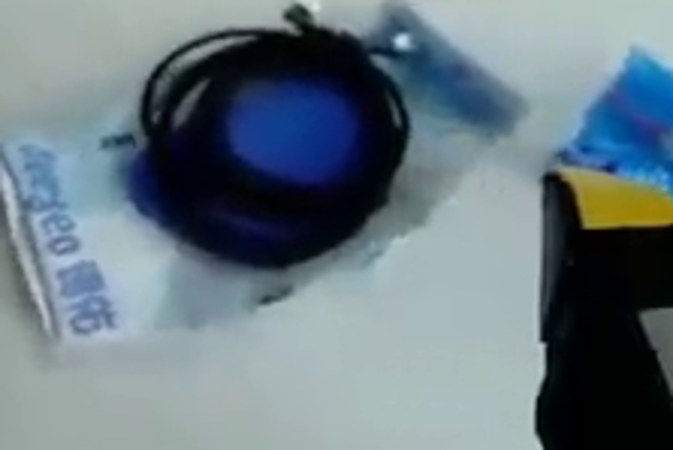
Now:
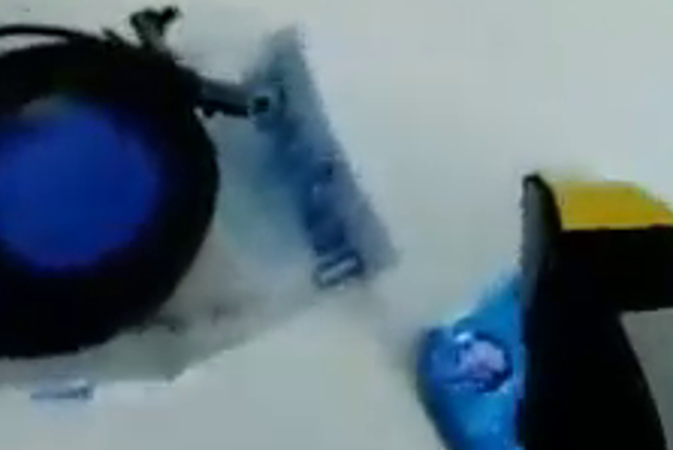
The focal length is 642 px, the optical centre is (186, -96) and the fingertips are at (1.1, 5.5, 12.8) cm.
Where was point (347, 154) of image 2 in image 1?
[473, 57]
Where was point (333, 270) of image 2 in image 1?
[489, 125]
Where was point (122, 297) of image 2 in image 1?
[363, 193]
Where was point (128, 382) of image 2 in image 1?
[395, 238]
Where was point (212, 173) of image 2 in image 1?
[396, 89]
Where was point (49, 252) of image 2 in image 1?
[303, 178]
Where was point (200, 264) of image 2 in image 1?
[406, 154]
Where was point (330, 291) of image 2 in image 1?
[492, 138]
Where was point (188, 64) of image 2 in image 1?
[343, 33]
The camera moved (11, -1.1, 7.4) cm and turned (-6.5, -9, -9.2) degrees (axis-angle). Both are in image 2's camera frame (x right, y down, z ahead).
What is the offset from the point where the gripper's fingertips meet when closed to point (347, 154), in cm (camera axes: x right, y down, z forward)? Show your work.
Match in image 1: (473, 57)
Lens distortion: too large to triangulate
Depth: about 17.6 cm
Right of the camera: about 4.8 cm
Down from the camera: about 7.4 cm
From the fingertips = (right, down, depth) - fingertips = (4.8, 7.4, 17.6) - (1.1, 5.5, 12.8) = (3.7, 1.9, 4.8) cm
Would closing now pinch that exact spot? no
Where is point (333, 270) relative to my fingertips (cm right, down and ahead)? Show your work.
Match in image 1: (489, 125)
Lens distortion: too large to triangulate
Depth: about 15.6 cm
Right of the camera: about 4.1 cm
Down from the camera: about 10.3 cm
From the fingertips = (right, down, depth) - fingertips = (4.1, 10.3, 15.6) - (1.1, 5.5, 12.8) = (3.0, 4.8, 2.8) cm
Would closing now pinch that exact spot? no
